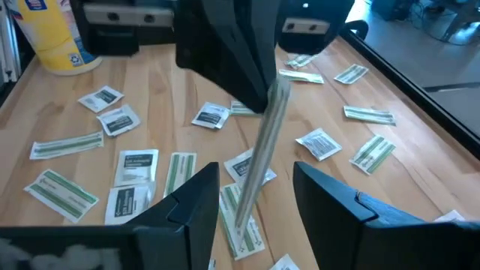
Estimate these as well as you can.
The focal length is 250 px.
- To shove the green-and-white strip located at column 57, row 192 toward the middle of the image, which side of it do you press on, left or right?
= left
- With a gradient filter shading the lower part of the frame, which of the white packet located at column 118, row 120 or the green-and-white strip receives heavier shading?
= the green-and-white strip
